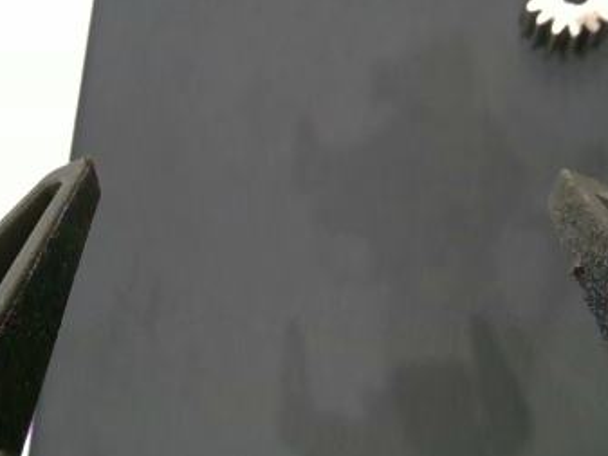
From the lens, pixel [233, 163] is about 38.0 centimetres away.
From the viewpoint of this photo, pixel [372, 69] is 37.1 centimetres away.
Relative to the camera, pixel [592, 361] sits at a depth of 31.8 centimetres.
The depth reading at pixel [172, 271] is 37.6 centimetres.
